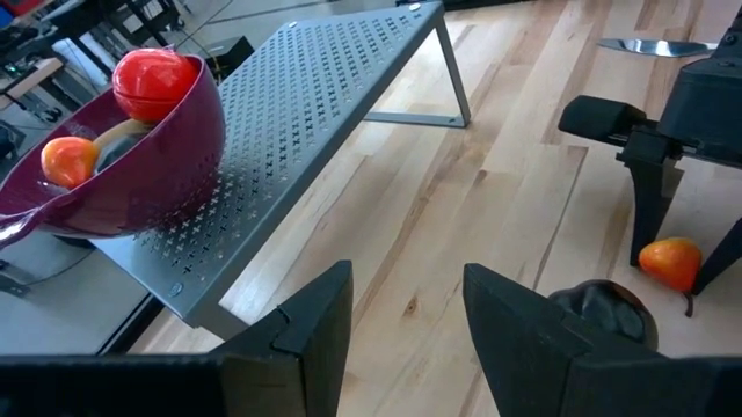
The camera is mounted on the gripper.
Calling sorted(objects, key=lambda o: o.y) on pixel coordinates with y pointing down, which is first, the red ball or the small round orange fruit at (71,152)? -> the red ball
If the red ball were moved to the opposite side of the gripper, would it then be to the left of the gripper from the camera's view? -> no
